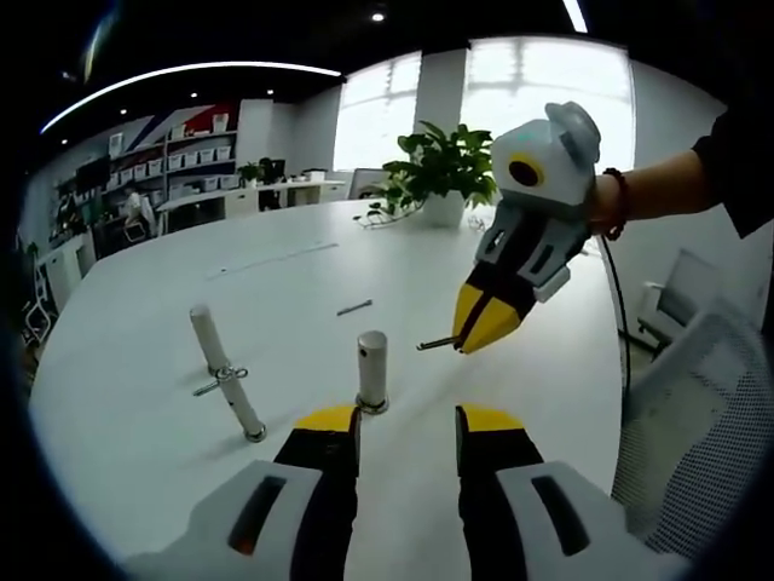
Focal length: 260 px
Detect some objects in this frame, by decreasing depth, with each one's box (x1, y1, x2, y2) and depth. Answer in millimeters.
white storage bin: [220, 176, 239, 190], 3678 mm
white storage bin: [216, 145, 232, 161], 3422 mm
white storage bin: [200, 148, 215, 163], 3173 mm
white storage bin: [213, 113, 229, 133], 3092 mm
green potted plant: [237, 162, 264, 189], 2573 mm
mesh office chair: [348, 168, 389, 200], 2033 mm
green potted plant: [369, 121, 496, 228], 707 mm
white cylindrical post: [356, 330, 388, 415], 176 mm
white cylindrical post: [190, 305, 266, 442], 161 mm

